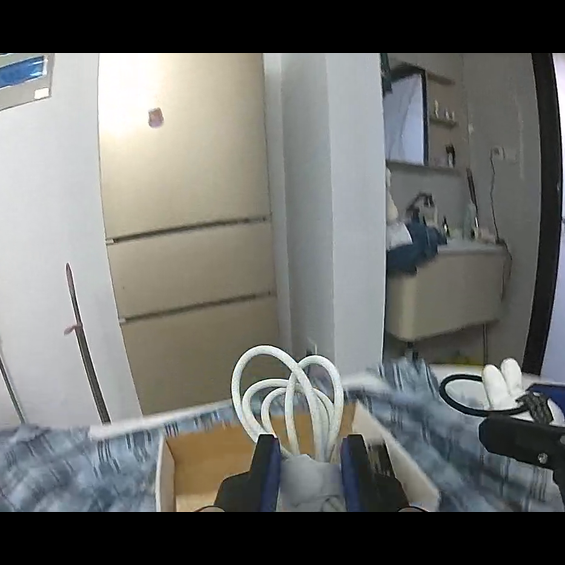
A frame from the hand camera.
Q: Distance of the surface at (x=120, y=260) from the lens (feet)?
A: 3.5
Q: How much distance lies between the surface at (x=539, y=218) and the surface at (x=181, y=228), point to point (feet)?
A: 5.9
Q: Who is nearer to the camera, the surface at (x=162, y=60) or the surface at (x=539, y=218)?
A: surface at (x=162, y=60)
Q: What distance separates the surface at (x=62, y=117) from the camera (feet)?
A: 4.3
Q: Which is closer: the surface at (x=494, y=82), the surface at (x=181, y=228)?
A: surface at (x=181, y=228)
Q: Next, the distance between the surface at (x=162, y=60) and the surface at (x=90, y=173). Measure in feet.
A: 2.1
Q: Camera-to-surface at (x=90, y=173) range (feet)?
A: 4.6
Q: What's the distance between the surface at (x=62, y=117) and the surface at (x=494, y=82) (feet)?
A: 7.5
